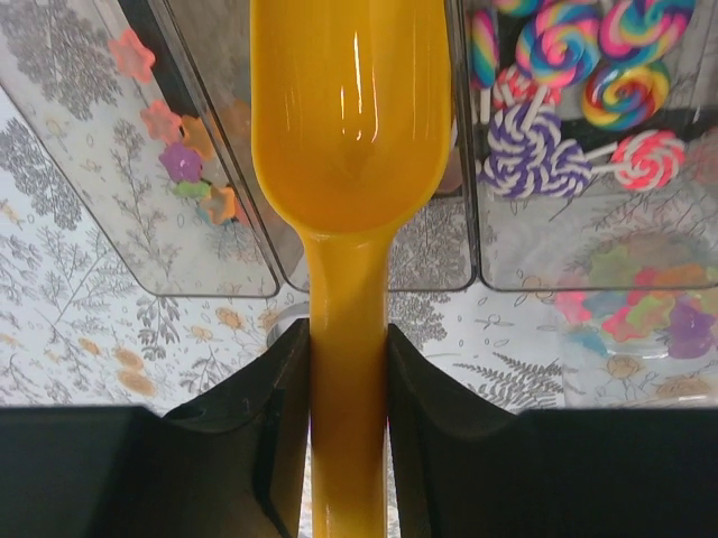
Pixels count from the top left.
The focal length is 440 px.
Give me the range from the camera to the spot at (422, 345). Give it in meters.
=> 0.282 m.
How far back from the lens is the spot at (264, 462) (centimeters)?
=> Roughly 6.4 cm.
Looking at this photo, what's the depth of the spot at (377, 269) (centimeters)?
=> Estimated at 12.2 cm.
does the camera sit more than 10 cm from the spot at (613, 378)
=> yes
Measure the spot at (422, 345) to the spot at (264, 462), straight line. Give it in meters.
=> Around 0.226 m.
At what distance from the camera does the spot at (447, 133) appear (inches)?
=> Close to 4.8 in.
